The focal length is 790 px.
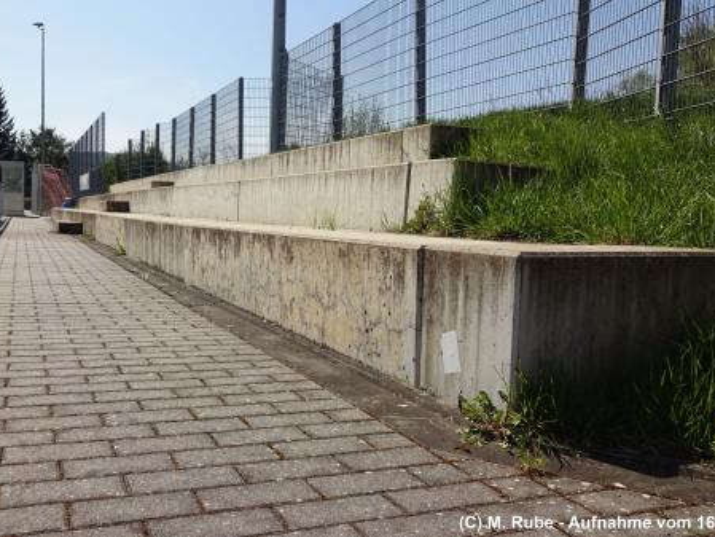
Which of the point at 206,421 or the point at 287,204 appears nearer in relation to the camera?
the point at 206,421

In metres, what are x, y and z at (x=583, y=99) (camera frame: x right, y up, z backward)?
(1.98, 1.48, -7.03)

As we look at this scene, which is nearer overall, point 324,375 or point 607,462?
point 607,462

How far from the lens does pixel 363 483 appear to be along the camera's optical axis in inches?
105

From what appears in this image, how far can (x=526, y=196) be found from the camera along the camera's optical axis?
4871 millimetres

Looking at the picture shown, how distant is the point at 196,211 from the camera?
40.7ft

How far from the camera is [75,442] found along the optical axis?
2920 mm

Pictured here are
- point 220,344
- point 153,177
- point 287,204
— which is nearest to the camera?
point 220,344

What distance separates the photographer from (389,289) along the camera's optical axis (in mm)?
4029

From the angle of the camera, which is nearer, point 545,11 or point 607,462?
point 607,462

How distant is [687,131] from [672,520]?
3.77 m

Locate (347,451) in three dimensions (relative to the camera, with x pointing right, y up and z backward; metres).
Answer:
(-0.04, -0.69, -2.98)

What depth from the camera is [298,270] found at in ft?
17.0

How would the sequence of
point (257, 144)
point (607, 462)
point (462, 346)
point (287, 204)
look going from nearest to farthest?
1. point (607, 462)
2. point (462, 346)
3. point (287, 204)
4. point (257, 144)

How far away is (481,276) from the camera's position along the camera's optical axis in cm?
330

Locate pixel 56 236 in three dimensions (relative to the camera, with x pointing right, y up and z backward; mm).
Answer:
(-7241, 767, -18537)

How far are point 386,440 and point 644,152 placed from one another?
3.12m

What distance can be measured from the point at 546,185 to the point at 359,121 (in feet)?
16.3

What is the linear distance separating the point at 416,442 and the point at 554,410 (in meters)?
0.55

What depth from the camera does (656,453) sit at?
3012mm

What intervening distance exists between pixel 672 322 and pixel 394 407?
1.23m

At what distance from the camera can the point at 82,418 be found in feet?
10.6

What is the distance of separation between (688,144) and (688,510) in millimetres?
3385
